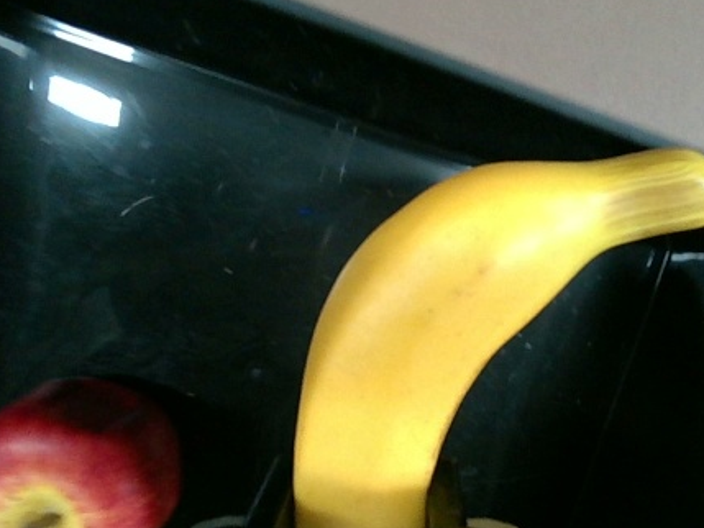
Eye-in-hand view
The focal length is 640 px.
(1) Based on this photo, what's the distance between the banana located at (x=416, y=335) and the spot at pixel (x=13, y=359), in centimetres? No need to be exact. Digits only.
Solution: 20
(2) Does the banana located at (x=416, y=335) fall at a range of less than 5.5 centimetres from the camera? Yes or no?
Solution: No.
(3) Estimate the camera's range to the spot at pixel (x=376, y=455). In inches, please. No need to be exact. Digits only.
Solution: 5
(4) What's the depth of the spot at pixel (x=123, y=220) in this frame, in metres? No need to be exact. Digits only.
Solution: 0.25
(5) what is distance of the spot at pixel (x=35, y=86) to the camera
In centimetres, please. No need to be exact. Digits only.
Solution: 25
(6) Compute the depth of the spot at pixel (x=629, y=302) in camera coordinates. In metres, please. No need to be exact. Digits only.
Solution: 0.26
